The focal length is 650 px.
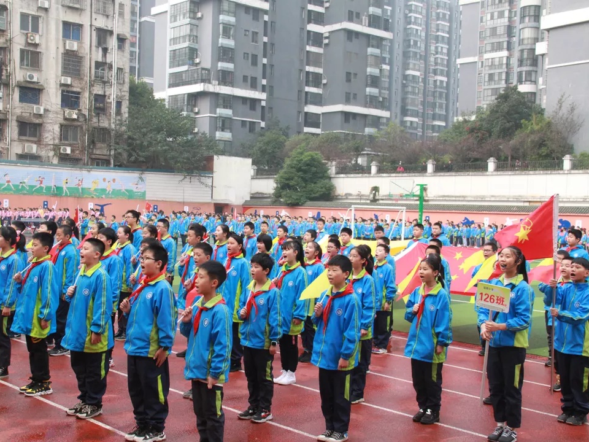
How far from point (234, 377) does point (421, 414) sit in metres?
2.61

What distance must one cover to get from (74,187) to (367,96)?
4159cm

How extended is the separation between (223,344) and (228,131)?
193 ft

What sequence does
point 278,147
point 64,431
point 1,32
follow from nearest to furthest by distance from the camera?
point 64,431 < point 1,32 < point 278,147

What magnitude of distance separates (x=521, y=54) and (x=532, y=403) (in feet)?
210

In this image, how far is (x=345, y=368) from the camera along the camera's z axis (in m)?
5.93

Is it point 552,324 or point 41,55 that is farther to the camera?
point 41,55

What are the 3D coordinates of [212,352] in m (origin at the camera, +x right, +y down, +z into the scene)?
(-0.68, 1.09, 5.41)

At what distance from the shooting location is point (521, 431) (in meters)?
6.59

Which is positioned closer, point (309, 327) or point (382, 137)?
point (309, 327)

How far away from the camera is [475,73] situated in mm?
77771

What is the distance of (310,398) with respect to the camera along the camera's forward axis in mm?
7562

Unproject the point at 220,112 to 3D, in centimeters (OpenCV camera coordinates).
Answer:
(-712, -1049, 6245)

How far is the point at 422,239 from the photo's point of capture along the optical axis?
1307 centimetres

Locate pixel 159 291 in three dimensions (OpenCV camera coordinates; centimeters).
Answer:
(-122, 63, 585)

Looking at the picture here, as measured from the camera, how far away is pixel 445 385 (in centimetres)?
838

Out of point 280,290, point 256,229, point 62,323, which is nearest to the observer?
point 280,290

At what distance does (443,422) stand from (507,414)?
0.88 meters

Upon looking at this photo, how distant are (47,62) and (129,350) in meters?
40.8

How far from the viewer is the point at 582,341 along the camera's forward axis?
690 cm

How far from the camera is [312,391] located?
783cm

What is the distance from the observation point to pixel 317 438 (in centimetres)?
616

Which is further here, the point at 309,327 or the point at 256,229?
the point at 256,229
